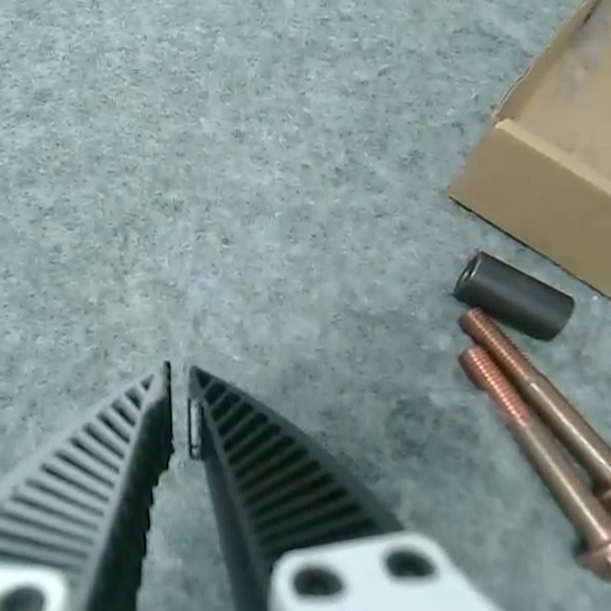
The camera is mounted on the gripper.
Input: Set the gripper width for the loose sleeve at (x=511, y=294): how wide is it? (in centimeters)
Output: 1.7 cm
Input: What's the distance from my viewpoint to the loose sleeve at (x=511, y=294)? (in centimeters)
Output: 18.3 cm
